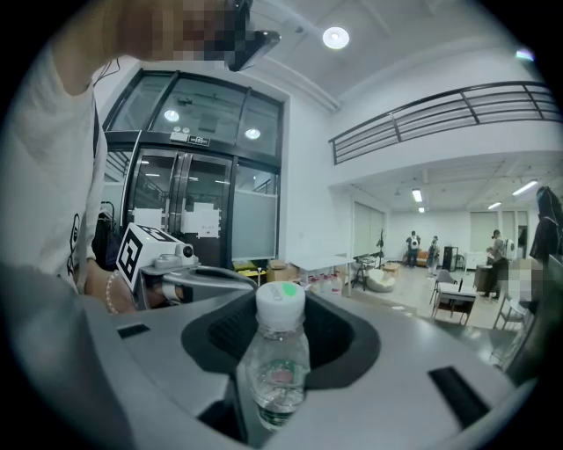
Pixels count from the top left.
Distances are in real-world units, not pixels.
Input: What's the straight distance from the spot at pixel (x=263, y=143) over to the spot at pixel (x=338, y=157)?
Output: approximately 1.79 metres
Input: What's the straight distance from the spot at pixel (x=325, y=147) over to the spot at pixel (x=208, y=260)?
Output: approximately 3.58 metres
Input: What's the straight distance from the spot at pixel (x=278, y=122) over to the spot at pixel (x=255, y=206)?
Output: approximately 2.15 metres
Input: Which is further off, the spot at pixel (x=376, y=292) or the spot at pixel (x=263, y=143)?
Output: the spot at pixel (x=376, y=292)
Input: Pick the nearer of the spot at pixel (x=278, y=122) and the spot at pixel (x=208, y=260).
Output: the spot at pixel (x=208, y=260)
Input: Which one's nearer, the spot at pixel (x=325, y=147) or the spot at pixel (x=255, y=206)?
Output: the spot at pixel (x=255, y=206)
